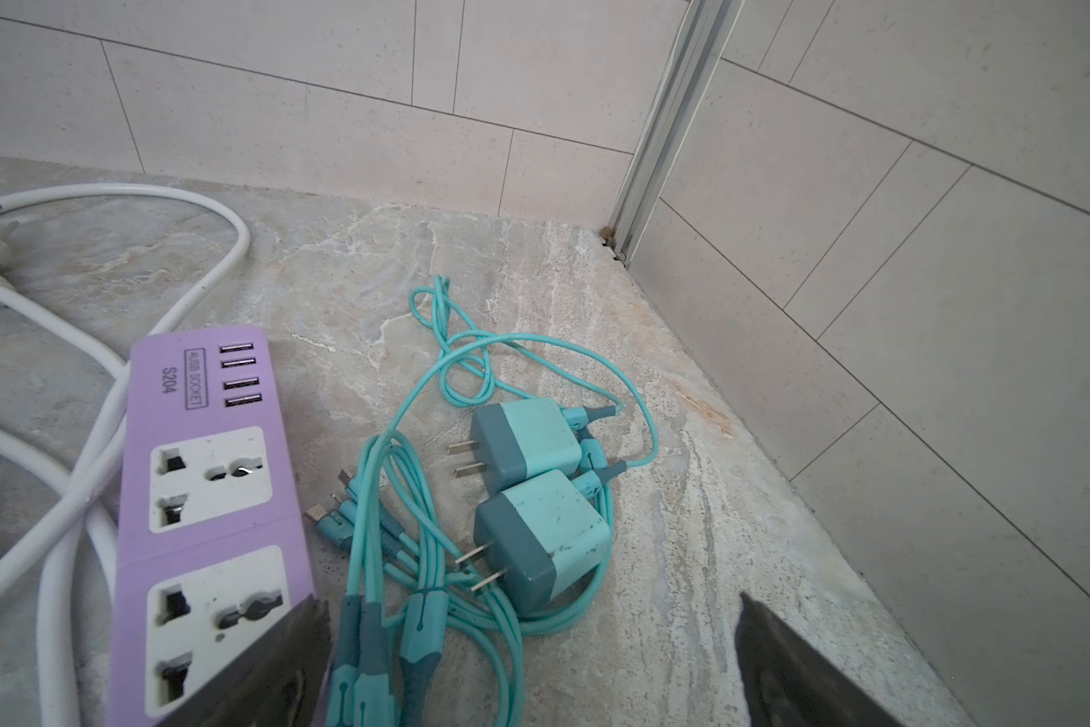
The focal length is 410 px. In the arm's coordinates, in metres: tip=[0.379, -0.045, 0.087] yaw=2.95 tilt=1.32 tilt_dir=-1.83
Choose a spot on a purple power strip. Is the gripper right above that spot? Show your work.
Purple power strip: pixel (205, 479)
Spot straight below the gripper: (475, 713)
Gap right in the image: about -0.105 m
Gap up in the image: about 0.053 m
Image right, in the arm's axes = (cos(yaw), sin(yaw)) = (cos(2.95), sin(2.95)) = (-0.982, 0.190)
Image up, in the arm's axes = (-sin(yaw), cos(yaw)) = (-0.190, -0.982)
Move = gap right * image right + gap up * image up = -0.105 * (-0.982, 0.190) + 0.053 * (-0.190, -0.982) = (0.093, -0.072) m
Target = tip + move = (0.379, -0.045) + (0.093, -0.072) = (0.472, -0.117) m
Distance to move = sqrt(0.093^2 + (-0.072)^2) = 0.118 m
Lined up (within 0.02 m)? 0.118 >= 0.02, so no
